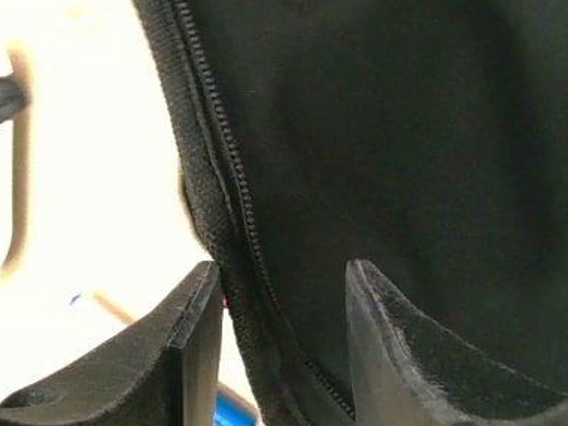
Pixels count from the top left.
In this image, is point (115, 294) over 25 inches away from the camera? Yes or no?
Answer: no
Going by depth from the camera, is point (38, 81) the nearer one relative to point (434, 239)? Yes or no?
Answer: no
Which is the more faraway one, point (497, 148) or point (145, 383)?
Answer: point (497, 148)
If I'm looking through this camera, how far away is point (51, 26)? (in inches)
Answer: approximately 17.2 inches
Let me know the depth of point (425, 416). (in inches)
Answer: approximately 2.7 inches
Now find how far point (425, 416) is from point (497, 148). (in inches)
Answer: approximately 6.8 inches
